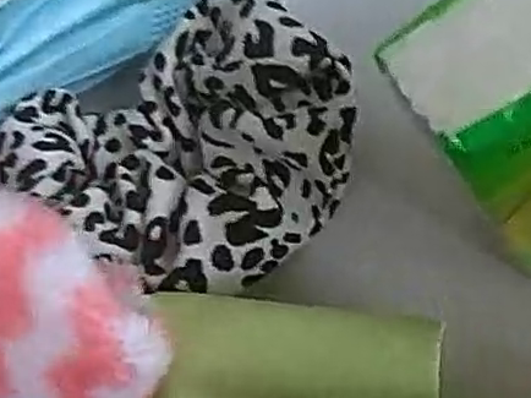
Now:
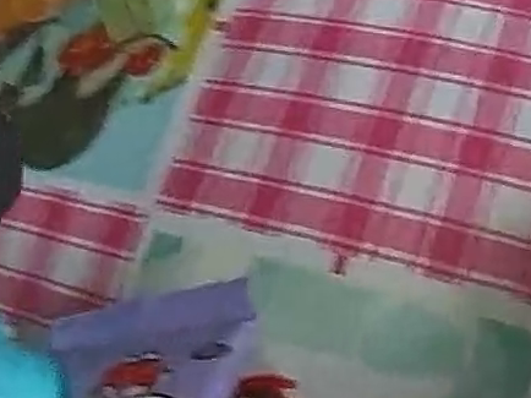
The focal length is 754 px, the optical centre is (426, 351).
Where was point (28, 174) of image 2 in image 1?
out of view
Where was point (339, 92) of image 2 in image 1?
out of view
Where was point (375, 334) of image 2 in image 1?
out of view
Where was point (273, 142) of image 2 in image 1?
out of view
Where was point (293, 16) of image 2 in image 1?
out of view
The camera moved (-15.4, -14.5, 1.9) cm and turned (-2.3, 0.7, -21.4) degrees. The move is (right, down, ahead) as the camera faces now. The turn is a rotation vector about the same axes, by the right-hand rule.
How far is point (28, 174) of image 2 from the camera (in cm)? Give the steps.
Same point in image 1: out of view, so can't triangulate
Depth: about 21.5 cm
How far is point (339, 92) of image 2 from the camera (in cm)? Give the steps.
Same point in image 1: out of view, so can't triangulate
Depth: about 20.2 cm
